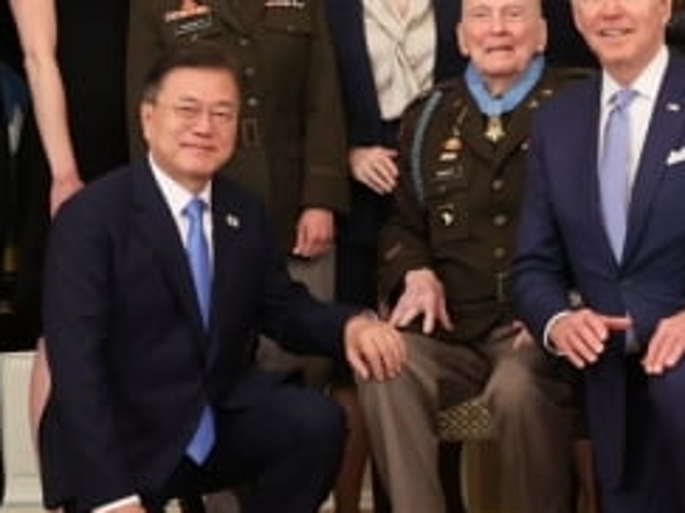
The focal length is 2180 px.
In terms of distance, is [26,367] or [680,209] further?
[26,367]

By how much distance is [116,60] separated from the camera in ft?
14.9

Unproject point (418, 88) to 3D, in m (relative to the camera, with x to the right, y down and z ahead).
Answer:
(0.16, -0.35, 4.56)

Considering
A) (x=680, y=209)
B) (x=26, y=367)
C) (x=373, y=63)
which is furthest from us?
(x=26, y=367)

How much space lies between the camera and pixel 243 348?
4.17 m

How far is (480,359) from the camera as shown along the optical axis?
424 centimetres

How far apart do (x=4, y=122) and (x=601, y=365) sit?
4.53 ft

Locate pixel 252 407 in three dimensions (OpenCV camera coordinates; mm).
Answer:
(-166, 279, 4084)

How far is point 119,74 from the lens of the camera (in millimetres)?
4551

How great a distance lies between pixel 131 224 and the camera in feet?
13.2

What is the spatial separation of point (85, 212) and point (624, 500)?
3.62 feet

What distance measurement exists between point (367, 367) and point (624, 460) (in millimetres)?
531

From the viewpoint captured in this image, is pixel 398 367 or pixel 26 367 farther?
pixel 26 367

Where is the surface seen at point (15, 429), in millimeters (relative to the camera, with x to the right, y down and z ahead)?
(-881, 466, 5988)

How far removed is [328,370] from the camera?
4634mm

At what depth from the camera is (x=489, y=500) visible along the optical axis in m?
5.67

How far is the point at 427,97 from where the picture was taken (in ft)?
14.3

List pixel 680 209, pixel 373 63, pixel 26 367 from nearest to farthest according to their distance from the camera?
pixel 680 209 → pixel 373 63 → pixel 26 367

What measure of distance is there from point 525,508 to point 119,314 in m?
0.83

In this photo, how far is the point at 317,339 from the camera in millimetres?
4161

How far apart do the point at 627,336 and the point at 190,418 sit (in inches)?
32.5

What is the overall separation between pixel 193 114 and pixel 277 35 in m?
0.51

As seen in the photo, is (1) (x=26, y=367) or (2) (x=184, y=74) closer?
(2) (x=184, y=74)
